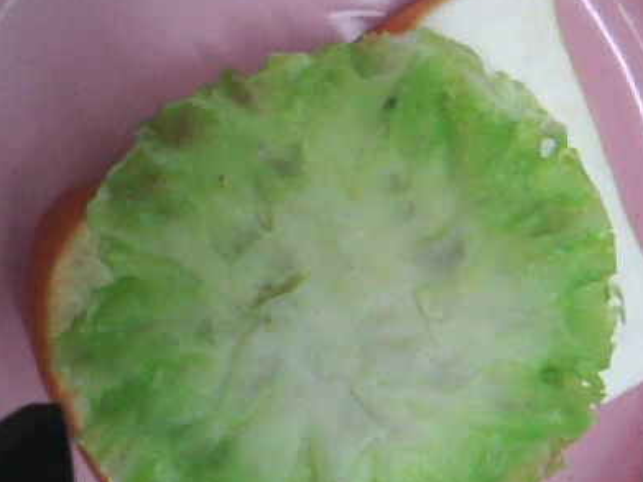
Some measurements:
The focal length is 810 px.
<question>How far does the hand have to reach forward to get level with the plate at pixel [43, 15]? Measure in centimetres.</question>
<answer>The forward offset of the plate at pixel [43, 15] from the gripper's fingertips along the gripper's axis is 6 cm.</answer>
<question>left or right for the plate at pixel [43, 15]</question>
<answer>From the hand's current position, the plate at pixel [43, 15] is to the left.</answer>
